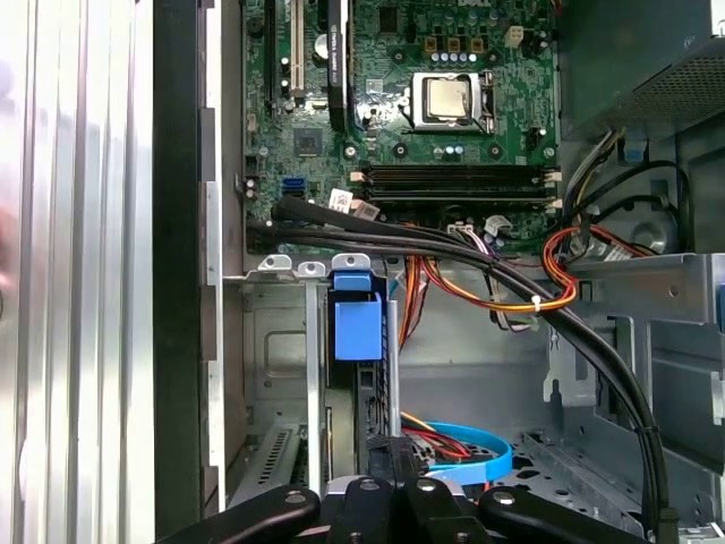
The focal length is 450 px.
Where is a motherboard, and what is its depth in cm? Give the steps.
Pixel: (409, 110)
Edge pixels: (244, 125), (555, 125)
Size in the image = 555 - 244 = 311 px
Physical size ≈ 24.4 cm
Distance from the camera = focal length · physical size / size in the image = 450 · 24.4 / 311 = 35.3 cm
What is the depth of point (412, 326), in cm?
35.5
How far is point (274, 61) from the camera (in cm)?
34.0
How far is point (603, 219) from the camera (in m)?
0.360
